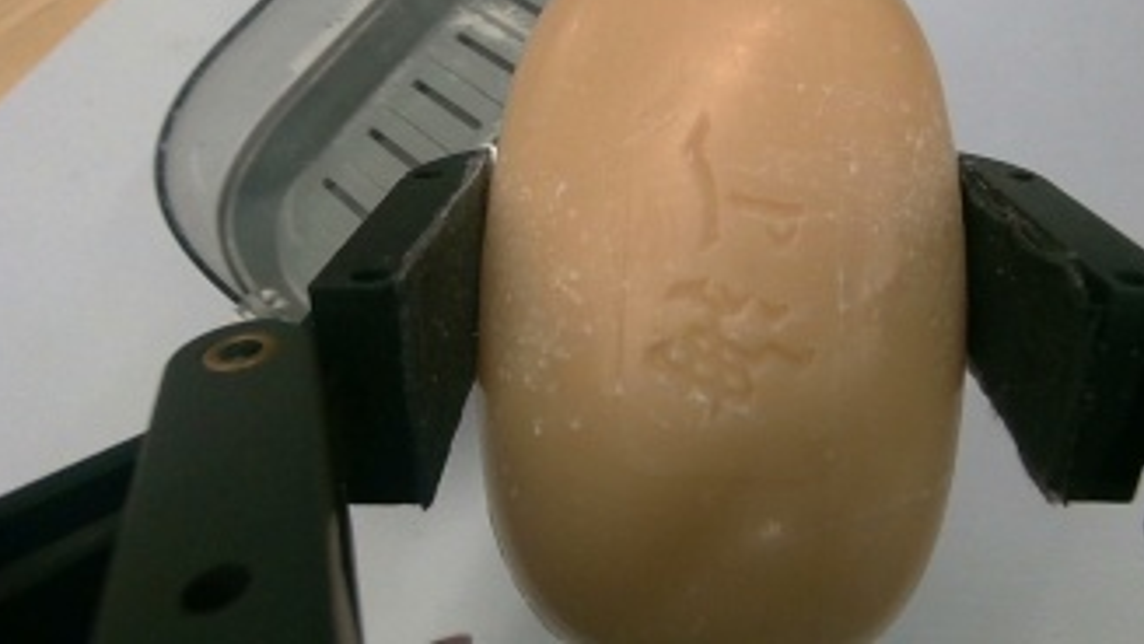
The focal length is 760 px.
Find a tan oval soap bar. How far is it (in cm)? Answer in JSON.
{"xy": [725, 299], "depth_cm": 8.1}
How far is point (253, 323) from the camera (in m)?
0.076
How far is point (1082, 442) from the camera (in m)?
0.077
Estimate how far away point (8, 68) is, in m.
0.252
